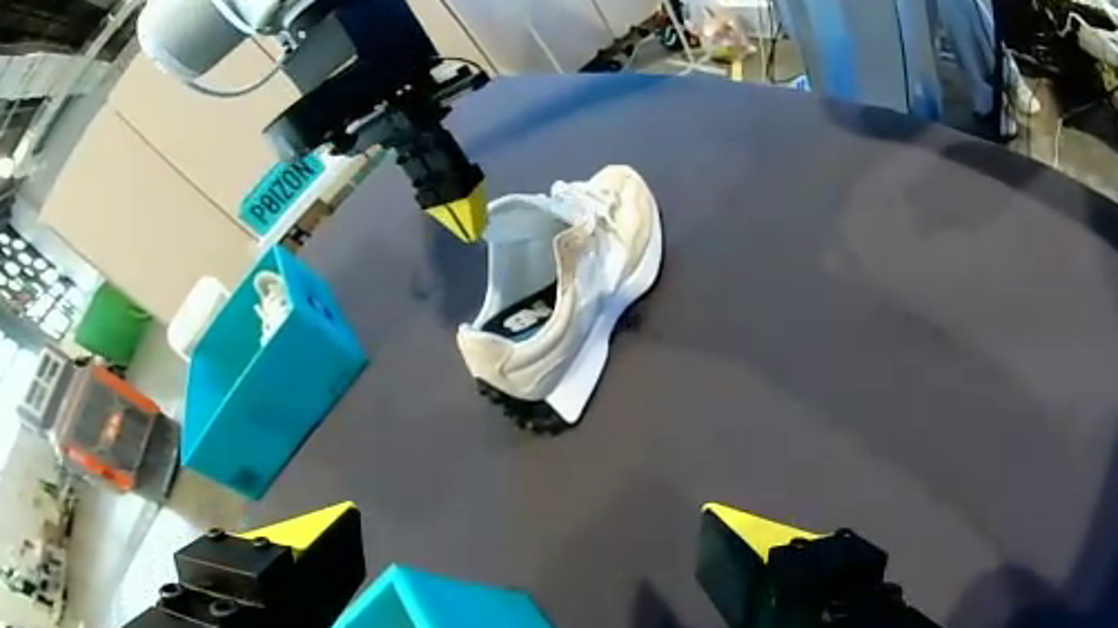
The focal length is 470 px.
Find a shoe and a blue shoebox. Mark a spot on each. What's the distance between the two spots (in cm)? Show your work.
Shoe: at (573, 254), depth: about 37.7 cm
Blue shoebox: at (257, 399), depth: about 55.4 cm
Gap in the image plane: about 43.2 cm
Depth gap = 55.4 - 37.7 = 17.7 cm
Total distance = sqrt(gap in the image plane^2 + depth gap^2) = sqrt(43.2^2 + 17.7^2) = 46.7 cm
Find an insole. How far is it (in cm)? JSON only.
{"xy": [520, 321], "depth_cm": 39.8}
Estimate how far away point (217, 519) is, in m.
2.200
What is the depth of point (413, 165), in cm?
29.0
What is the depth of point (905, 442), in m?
0.246
